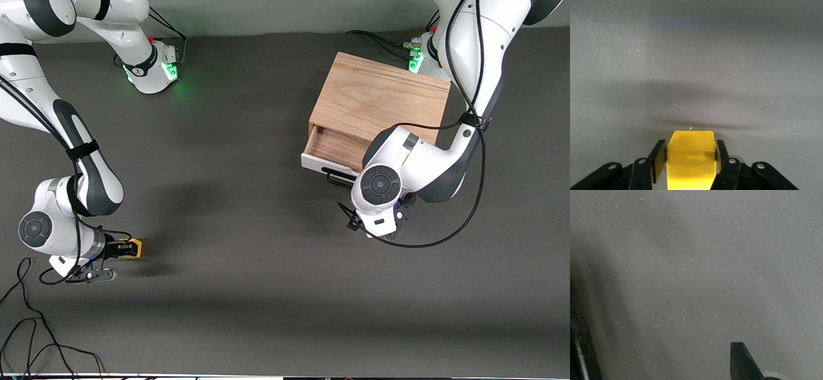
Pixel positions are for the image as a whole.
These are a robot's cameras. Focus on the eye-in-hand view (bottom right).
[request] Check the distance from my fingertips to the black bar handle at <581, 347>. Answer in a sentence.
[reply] The black bar handle at <581, 347> lies roughly 5.2 cm from the fingertips.
